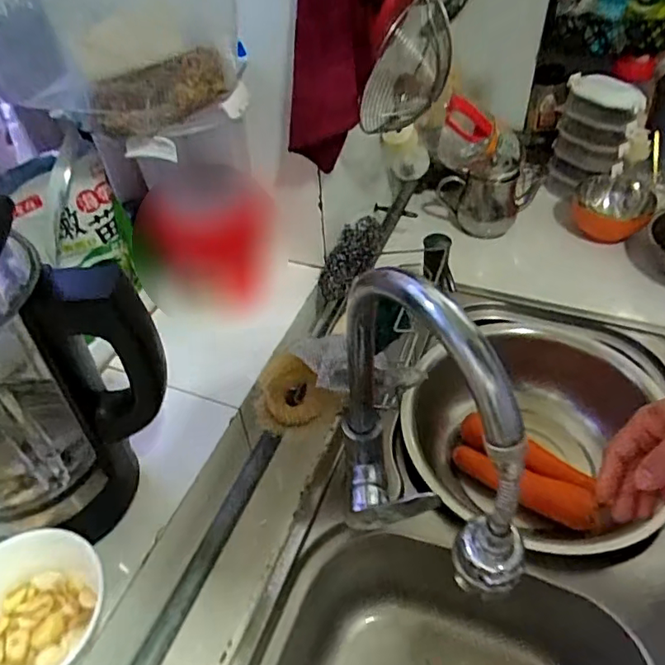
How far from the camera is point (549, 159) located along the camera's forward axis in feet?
3.242

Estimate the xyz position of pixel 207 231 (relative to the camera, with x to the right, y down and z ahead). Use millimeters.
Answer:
(-154, -124, 680)

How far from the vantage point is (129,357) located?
1.255 feet

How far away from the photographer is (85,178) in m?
0.548

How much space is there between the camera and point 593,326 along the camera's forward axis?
0.771m

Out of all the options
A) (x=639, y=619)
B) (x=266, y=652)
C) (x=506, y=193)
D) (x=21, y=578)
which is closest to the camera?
(x=21, y=578)

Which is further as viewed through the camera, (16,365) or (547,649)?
(547,649)

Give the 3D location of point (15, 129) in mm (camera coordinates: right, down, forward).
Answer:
(-278, -178, 486)

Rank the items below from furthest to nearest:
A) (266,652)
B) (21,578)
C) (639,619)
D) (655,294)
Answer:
(655,294) > (639,619) > (266,652) > (21,578)

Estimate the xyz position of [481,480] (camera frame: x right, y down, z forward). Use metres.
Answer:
(0.194, 0.193, 0.721)

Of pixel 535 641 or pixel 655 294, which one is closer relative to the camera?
pixel 535 641

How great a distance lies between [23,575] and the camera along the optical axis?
1.453 feet

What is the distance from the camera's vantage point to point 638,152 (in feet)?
3.045

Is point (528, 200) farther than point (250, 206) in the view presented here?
Yes

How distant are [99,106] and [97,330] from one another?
0.689 feet

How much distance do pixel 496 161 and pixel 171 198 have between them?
0.527 m

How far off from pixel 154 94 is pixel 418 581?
24.39 inches

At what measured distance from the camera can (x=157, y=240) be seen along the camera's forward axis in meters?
0.671

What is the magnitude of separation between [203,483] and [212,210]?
315mm

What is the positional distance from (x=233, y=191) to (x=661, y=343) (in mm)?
608

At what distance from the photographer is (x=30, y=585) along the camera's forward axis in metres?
0.439

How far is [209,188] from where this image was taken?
24.82 inches

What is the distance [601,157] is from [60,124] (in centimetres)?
80.9
